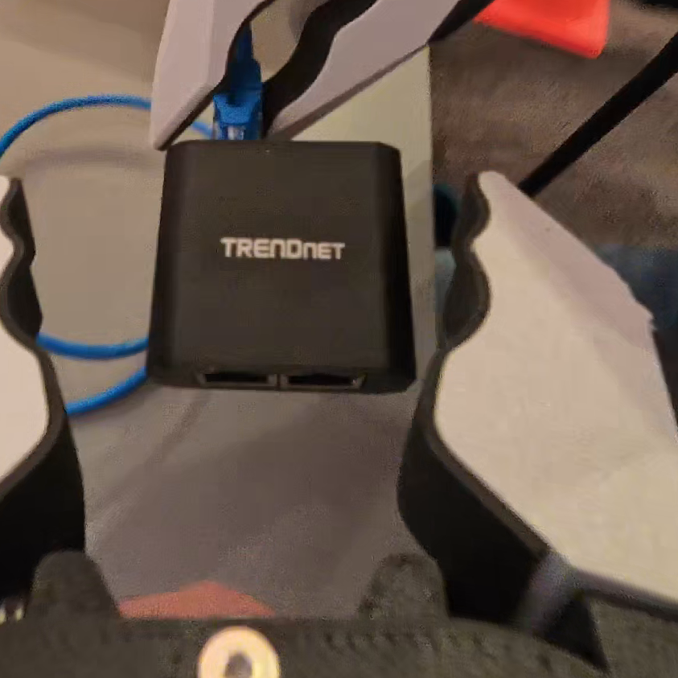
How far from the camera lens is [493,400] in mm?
82

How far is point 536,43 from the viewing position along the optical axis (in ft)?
4.75

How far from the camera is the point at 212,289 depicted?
0.409ft

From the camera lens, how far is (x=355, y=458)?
0.31 m

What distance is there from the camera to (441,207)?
94.0 cm

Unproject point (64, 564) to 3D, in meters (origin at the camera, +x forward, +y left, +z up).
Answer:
(0.061, 0.026, -0.020)

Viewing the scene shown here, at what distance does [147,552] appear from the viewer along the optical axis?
27.7 centimetres

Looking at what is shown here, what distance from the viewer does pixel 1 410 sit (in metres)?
0.07

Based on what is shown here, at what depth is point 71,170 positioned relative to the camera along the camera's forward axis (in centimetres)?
32.4

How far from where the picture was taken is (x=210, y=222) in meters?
0.13

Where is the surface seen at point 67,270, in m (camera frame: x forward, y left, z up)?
(0.306, 0.137, 0.035)
